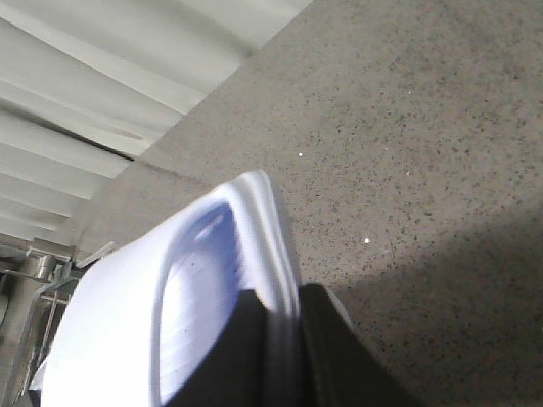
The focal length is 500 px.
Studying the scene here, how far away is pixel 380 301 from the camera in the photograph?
1.208 feet

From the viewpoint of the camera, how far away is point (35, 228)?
1480 millimetres

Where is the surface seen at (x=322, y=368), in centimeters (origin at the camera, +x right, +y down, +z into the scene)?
(0.8, 2.6, 7.9)

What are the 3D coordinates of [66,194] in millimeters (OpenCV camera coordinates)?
(-512, -22, 1274)

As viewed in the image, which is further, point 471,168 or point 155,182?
point 155,182

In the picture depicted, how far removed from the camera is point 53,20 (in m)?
0.71

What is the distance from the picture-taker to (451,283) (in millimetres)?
323

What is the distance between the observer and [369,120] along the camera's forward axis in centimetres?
45.0

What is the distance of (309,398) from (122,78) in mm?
828

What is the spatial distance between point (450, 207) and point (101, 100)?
69.8 centimetres

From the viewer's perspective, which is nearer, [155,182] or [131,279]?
[131,279]

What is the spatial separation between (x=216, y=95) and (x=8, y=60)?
1.070ft

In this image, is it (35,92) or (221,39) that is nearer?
(221,39)

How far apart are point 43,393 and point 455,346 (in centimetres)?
23.1

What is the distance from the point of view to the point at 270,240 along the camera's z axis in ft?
0.38

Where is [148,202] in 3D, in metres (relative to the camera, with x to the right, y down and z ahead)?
(-0.216, -0.001, 0.889)

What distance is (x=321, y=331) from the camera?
9.0cm

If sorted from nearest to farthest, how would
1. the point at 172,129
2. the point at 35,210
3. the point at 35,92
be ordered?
the point at 35,92, the point at 172,129, the point at 35,210

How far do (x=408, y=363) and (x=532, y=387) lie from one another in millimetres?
82

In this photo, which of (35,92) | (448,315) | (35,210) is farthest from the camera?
(35,210)

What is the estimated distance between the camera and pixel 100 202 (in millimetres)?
1181

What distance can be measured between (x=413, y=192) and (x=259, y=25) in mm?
409

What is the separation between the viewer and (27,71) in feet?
2.66
